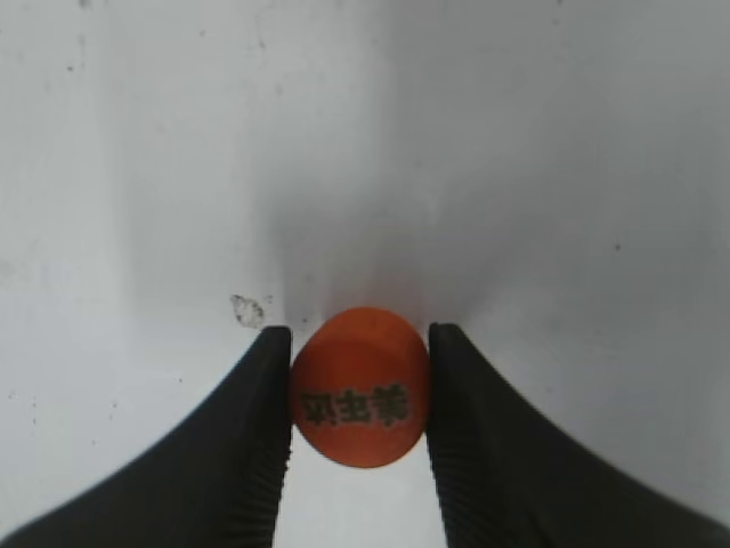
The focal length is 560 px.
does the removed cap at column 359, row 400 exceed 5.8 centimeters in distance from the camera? Yep.
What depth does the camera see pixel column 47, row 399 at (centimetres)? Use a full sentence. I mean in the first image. The distance from the camera to pixel column 47, row 399 comes out to 14.7 centimeters.
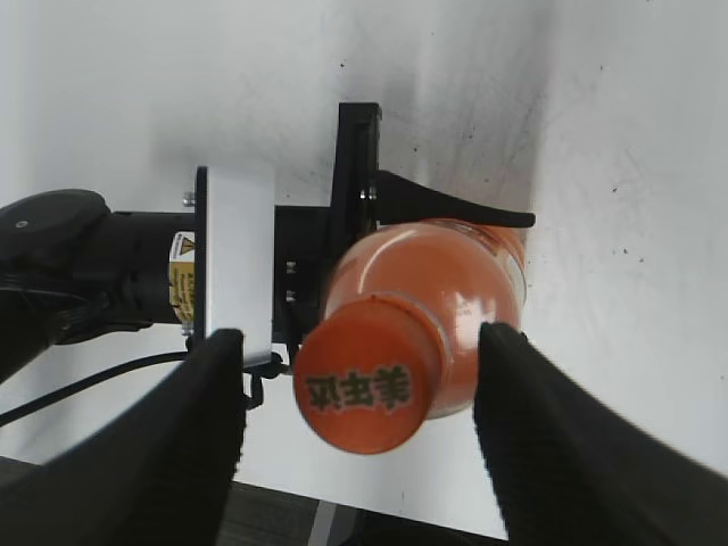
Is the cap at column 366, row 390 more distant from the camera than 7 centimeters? Yep.
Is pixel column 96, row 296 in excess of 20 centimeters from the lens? Yep.
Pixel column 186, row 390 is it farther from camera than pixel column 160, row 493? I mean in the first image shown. Yep.
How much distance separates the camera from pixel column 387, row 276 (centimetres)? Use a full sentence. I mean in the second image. The depth at pixel column 387, row 276 is 14.7 centimeters.
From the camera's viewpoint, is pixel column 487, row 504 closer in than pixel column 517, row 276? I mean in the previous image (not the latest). Yep.
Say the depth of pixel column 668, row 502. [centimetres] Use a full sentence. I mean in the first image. The range from the camera to pixel column 668, row 502 is 6.3 centimeters.
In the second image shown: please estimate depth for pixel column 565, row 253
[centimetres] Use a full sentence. In camera coordinates, pixel column 565, row 253 has a depth of 32.7 centimeters.
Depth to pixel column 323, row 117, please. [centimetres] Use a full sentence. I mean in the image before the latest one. The depth of pixel column 323, row 117 is 12.1 centimeters.
